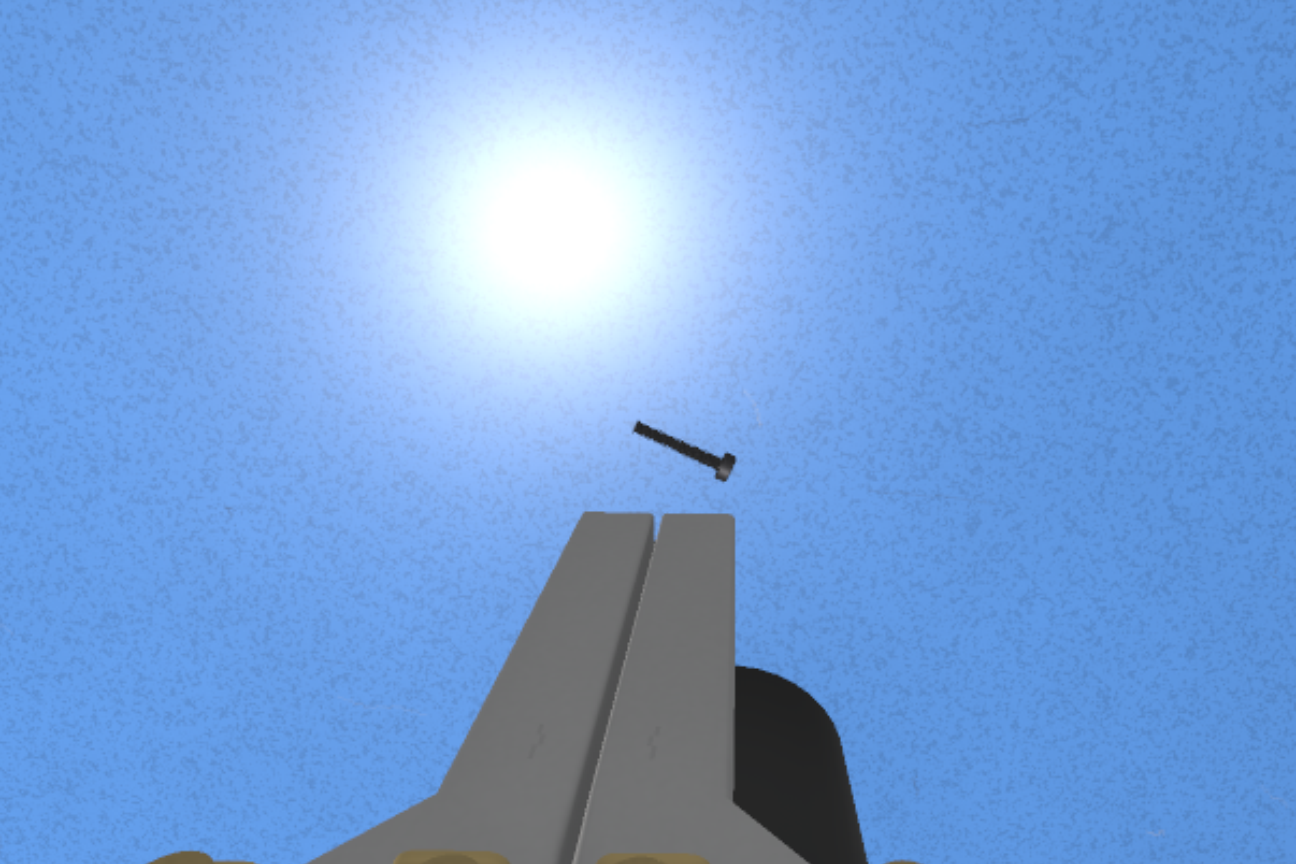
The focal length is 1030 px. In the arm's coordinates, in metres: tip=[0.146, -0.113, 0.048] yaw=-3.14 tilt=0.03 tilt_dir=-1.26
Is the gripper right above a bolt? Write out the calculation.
Bolt: pixel (688, 450)
Spot straight below the gripper: (728, 331)
Error right in the image ≈ -0.008 m
Error up in the image ≈ -0.024 m
Image right, in the arm's axes = (cos(yaw), sin(yaw)) = (cos(-3.14), sin(-3.14)) = (-1.000, -0.002)
Image up, in the arm's axes = (-sin(yaw), cos(yaw)) = (0.002, -1.000)
Move = error right × image right + error up × image up = -0.008 × (-1.000, -0.002) + (-0.024) × (0.002, -1.000) = (0.008, 0.024) m
Target = tip + move = (0.146, -0.113) + (0.008, 0.024) = (0.154, -0.089) m
Distance to move = √(0.008² + 0.024²) = 0.025 m
Lined up (within 0.02 m)? 0.025 ≥ 0.02, so no
